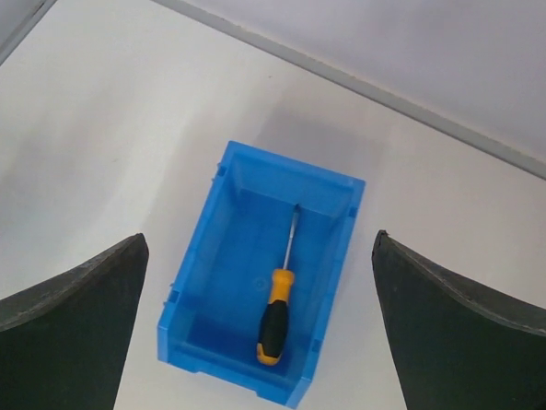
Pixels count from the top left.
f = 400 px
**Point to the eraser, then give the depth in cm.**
I can't find the eraser in this picture.

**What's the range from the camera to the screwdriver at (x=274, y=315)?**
around 44.6 centimeters

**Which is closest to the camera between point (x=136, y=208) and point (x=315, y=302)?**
point (x=315, y=302)

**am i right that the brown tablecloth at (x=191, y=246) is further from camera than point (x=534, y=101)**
I can't answer that: there isn't a brown tablecloth in the photo.

